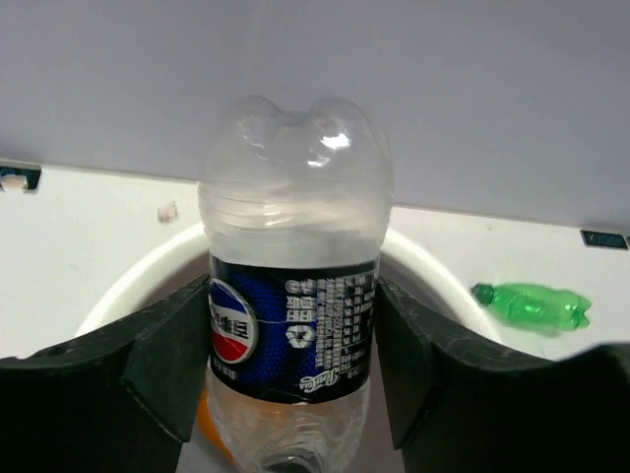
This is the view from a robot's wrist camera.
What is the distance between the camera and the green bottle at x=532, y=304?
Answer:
Roughly 55.3 centimetres.
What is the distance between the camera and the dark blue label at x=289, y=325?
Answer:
Roughly 12.0 centimetres.
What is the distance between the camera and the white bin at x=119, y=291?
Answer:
Roughly 19.0 centimetres.
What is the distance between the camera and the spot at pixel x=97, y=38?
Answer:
Roughly 32.7 centimetres.
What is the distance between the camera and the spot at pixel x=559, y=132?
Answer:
Roughly 46.3 centimetres.
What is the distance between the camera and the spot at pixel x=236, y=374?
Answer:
Roughly 12.7 centimetres.
